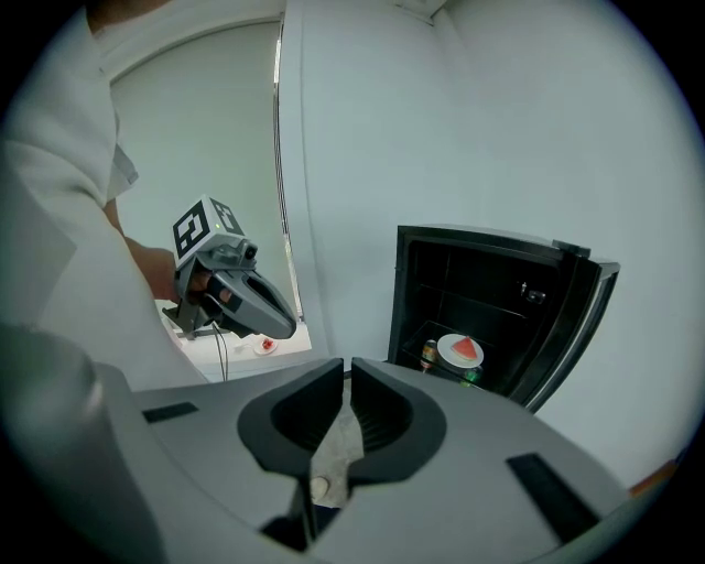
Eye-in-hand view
Prompt: Estimate how far from the lens the spot at x=251, y=249 is. Roughly is fine. Don't use digits.
Response: twenty centimetres

Prompt: checking depth order, the spot at x=255, y=277 or the spot at x=346, y=289 nearer the camera?
Response: the spot at x=255, y=277

Prompt: How far off is the spot at x=270, y=175 from whoever took this picture? Roughly is fine. Don't use digits.
Response: seventy centimetres

Prompt: Could you tell me how far apart the spot at x=255, y=277 and the spot at x=270, y=175 really are? Roughly is fine. Don't use digits.
Response: seventy-seven centimetres

Prompt: How far does the spot at x=388, y=292 sit from the spot at x=346, y=289? Roughly is fine. Don't use digits.
Response: twenty-five centimetres

